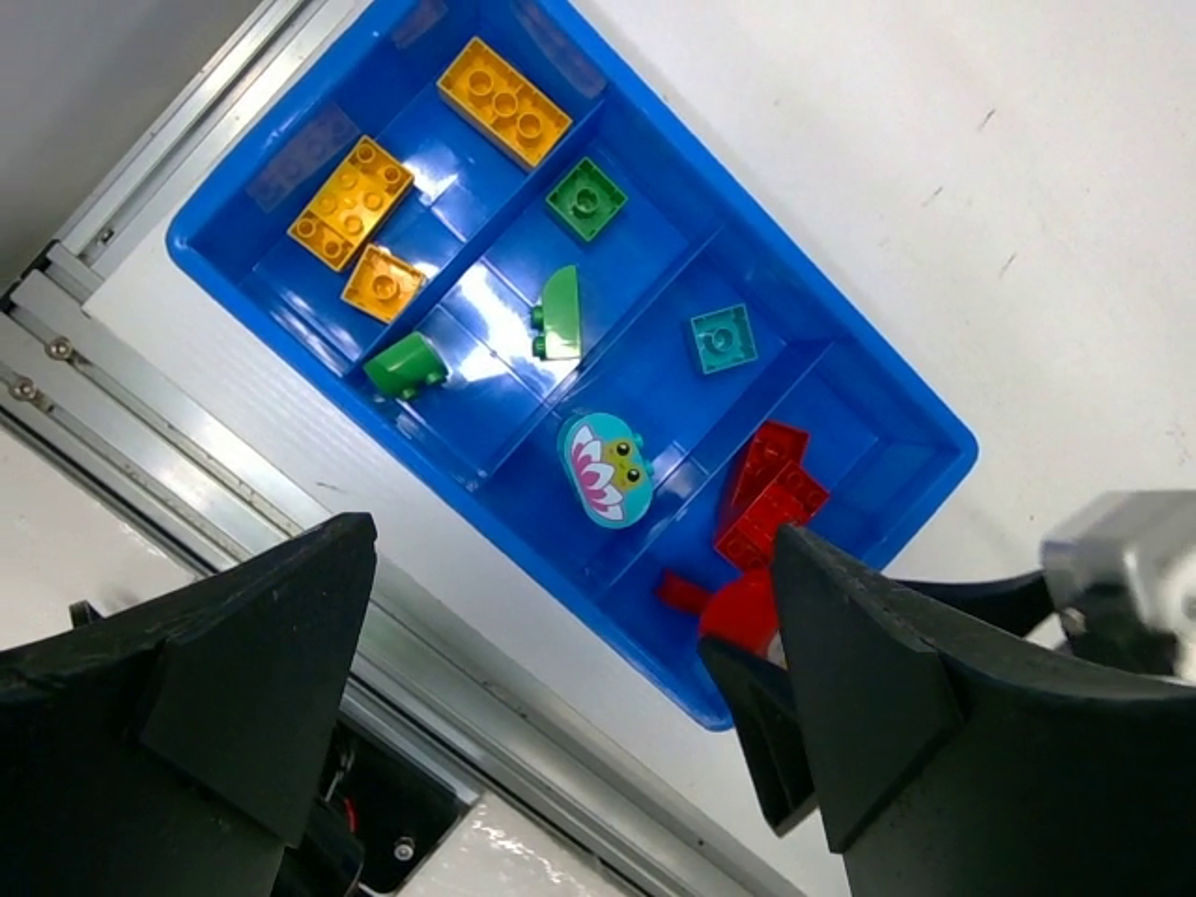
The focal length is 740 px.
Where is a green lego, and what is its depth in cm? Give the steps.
Location: (587, 197)
Opposite edges: (565, 179), (608, 222)
Apparent size = √((608 − 565)² + (222 − 179)²) = 61 px
Physical size ≈ 3.2 cm
Depth = focal length × physical size / apparent size = 740 × 3.2 / 61 = 38.8 cm
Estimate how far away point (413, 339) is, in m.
0.354
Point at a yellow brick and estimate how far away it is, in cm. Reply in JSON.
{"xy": [483, 88], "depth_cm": 37.6}
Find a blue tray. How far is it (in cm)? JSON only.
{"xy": [692, 247], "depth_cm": 39.8}
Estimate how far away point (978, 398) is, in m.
0.454
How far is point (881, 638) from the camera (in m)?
0.091
